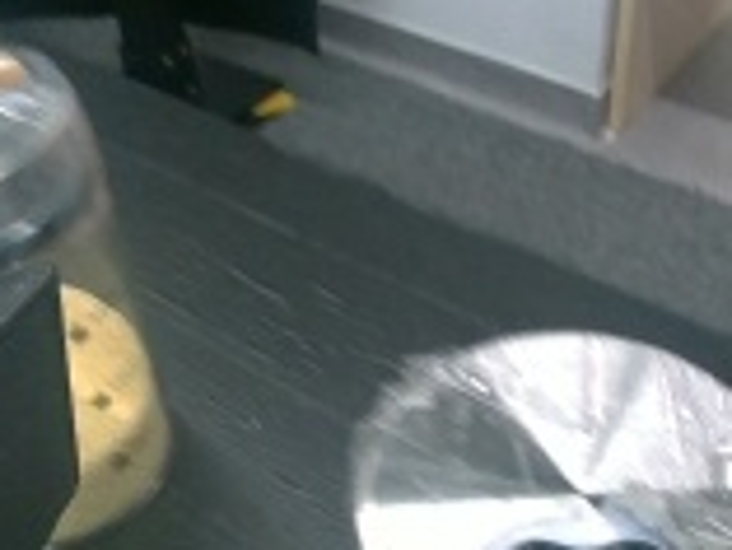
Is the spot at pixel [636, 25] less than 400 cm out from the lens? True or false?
True.
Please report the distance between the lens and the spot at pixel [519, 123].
189.8 cm.
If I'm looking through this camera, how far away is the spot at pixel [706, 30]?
198.3 cm.
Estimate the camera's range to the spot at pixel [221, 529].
25.8 cm.
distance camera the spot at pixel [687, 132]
180.7 cm.
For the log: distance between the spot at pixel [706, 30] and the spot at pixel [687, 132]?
30.7 cm.
